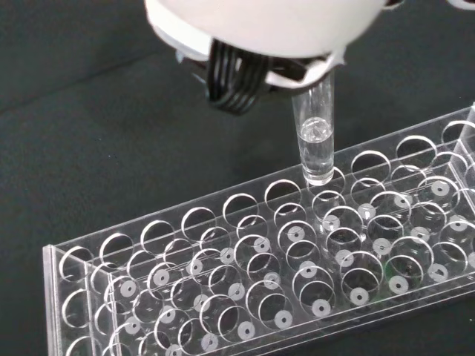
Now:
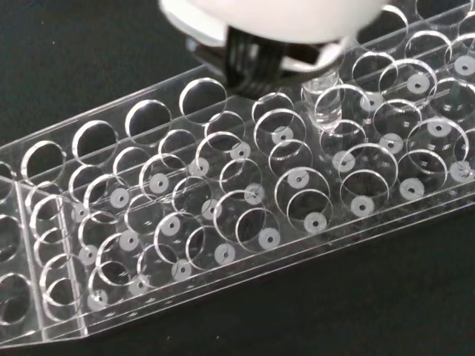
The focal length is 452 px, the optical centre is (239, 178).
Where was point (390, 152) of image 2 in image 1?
[380, 254]
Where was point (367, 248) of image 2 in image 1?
[364, 331]
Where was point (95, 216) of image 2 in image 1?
[140, 293]
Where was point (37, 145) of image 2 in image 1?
[112, 236]
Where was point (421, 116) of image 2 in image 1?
[406, 225]
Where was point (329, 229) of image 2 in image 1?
[333, 314]
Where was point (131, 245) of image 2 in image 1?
[168, 319]
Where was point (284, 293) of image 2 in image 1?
out of view
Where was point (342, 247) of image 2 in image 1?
[344, 329]
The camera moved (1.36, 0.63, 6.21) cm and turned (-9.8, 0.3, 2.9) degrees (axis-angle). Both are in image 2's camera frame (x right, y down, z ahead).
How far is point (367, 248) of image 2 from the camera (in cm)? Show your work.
In image 1: (364, 331)
Lens distortion: small
Without the rotation = (364, 331) rotated by (9.8, -0.3, -2.9) degrees = (362, 243)
Shift in x = 362 - 367 = -5 px, too small to triangulate
Estimated depth ≈ 21.9 cm
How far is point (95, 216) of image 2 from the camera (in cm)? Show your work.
In image 1: (140, 293)
Lens distortion: small
Without the rotation = (140, 293) rotated by (9.8, -0.3, -2.9) degrees = (144, 218)
Shift in x = 144 - 95 = 49 px
Pixels from centre = 144 - 239 = -95 px
Depth = (focal length * move right - pixels from centre * move ahead) / shift = (452 * 1.36 - (-95) * 6.21) / 49 = (614.72 - (-589.95)) / 49 = 1204.67 / 49 = 24.6 cm
